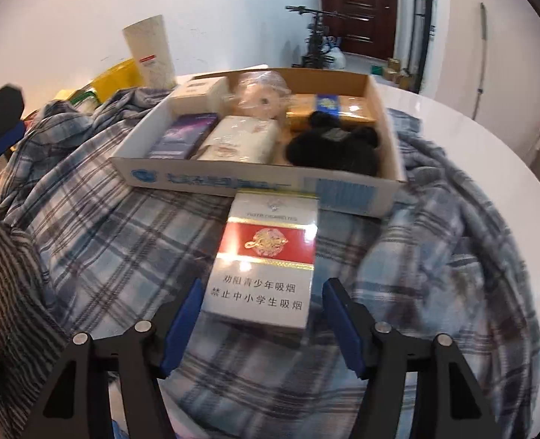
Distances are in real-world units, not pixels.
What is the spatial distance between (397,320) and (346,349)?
0.204ft

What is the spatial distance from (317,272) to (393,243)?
0.052 meters

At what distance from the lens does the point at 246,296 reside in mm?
107

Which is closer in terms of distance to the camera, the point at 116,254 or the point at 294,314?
the point at 294,314

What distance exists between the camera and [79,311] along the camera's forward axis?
0.121 m

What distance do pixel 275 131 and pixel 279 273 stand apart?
13.9 centimetres

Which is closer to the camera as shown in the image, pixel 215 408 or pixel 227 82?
pixel 215 408

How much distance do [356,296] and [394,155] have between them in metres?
0.095

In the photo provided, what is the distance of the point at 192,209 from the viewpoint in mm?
181

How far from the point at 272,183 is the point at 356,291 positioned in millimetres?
86

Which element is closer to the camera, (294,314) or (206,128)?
(294,314)

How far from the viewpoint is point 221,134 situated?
0.631 ft

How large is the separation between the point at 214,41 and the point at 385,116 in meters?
1.325

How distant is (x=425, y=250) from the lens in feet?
0.386

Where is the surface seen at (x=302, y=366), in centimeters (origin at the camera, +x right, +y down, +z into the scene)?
(1.7, 7.2, 9.6)

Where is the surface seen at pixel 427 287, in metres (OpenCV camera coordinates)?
(0.094, 0.040, 0.109)

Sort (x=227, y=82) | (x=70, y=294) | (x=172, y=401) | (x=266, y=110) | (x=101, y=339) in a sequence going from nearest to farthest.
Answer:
(x=101, y=339)
(x=172, y=401)
(x=70, y=294)
(x=266, y=110)
(x=227, y=82)

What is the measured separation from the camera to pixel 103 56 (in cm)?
50.0

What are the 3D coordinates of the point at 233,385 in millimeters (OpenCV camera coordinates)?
(-20, 93, 103)

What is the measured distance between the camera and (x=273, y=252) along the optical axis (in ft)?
0.402

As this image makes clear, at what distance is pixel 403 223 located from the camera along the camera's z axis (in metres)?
0.135

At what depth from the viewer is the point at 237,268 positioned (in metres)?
0.119

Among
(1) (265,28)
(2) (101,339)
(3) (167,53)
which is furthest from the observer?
(1) (265,28)
